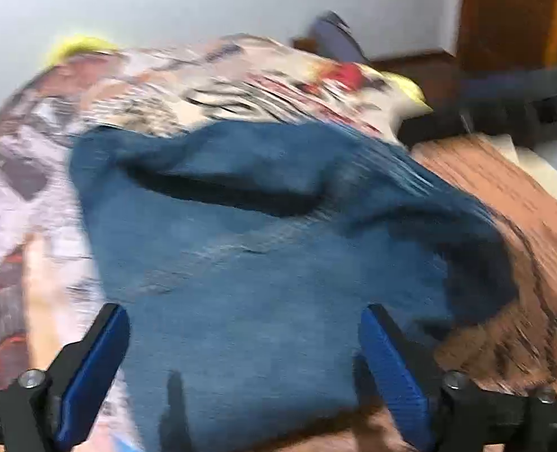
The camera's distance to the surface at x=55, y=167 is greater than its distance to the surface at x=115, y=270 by 22 centimetres.
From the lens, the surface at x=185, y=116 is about 41 centimetres away.
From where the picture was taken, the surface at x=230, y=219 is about 23 centimetres away.
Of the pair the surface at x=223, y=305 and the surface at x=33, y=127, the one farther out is the surface at x=33, y=127.
